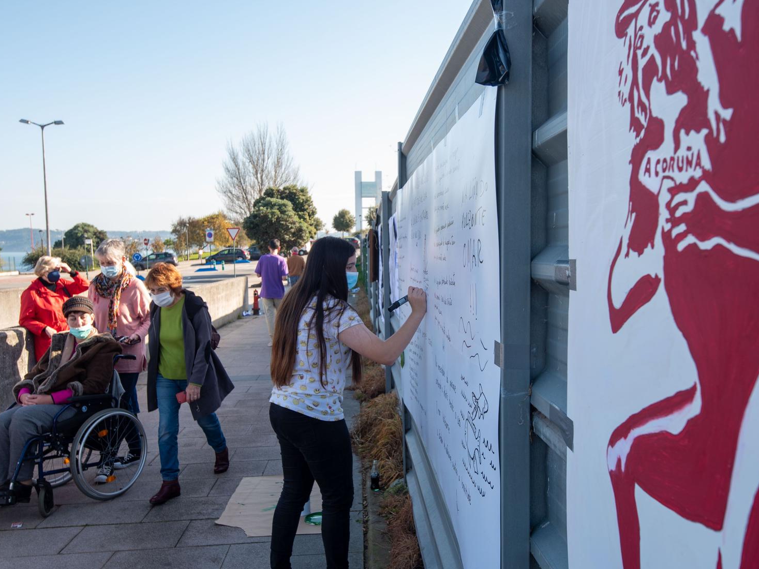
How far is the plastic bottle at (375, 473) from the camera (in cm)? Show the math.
Edges: (374, 459), (375, 491)
Actual size: about 24.7 cm
Size in the image = sqrt((375 - 374)^2 + (491 - 459)^2) = 32 px
Focal length: about 680 px
Depth = focal length * actual size / size in the image = 680 * 24.7 / 32 = 524.9 cm
